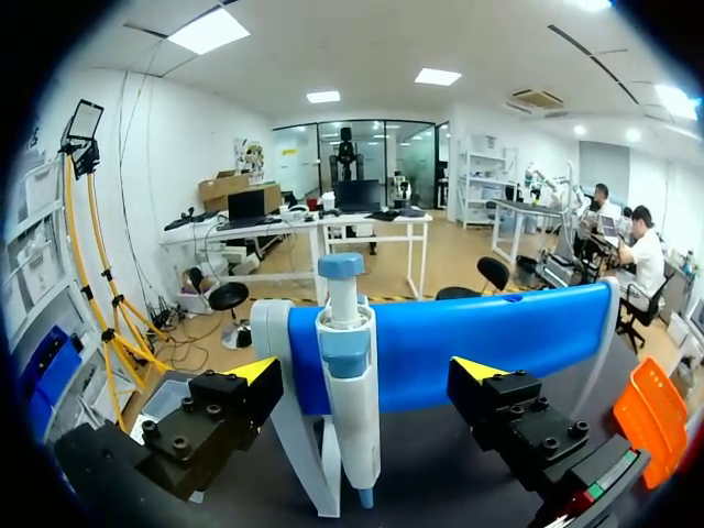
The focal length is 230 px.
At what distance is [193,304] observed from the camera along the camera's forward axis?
1.74 meters

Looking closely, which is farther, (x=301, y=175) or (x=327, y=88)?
(x=301, y=175)

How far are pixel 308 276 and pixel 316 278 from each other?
30.3 centimetres

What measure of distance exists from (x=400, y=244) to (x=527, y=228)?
9.577ft

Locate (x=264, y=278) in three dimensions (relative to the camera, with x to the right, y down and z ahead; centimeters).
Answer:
(-92.8, 3.2, 206.2)

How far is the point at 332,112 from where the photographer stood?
448.4cm

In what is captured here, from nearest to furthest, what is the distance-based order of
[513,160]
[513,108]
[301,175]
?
[513,108] < [513,160] < [301,175]

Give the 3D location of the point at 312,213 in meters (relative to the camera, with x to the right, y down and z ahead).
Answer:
(-0.368, -0.448, 1.638)

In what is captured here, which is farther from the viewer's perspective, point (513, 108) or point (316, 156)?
point (316, 156)

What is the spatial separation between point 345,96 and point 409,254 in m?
3.66

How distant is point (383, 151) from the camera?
16.177 feet

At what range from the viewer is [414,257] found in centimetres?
282.7

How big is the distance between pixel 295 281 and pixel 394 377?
239.4 cm

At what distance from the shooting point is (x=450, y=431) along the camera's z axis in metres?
0.28

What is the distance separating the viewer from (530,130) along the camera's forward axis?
3.26 m

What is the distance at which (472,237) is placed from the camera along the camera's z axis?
359.5 centimetres

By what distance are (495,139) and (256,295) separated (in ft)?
15.31

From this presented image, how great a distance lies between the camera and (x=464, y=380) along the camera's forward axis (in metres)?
0.09

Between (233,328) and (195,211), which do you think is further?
(195,211)

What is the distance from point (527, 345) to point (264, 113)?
5650 millimetres

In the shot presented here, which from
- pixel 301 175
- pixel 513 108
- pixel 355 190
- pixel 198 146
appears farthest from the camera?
pixel 301 175

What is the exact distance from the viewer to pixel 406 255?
9.481 feet

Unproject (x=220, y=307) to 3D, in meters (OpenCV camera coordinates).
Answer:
(-0.955, 0.214, 1.345)
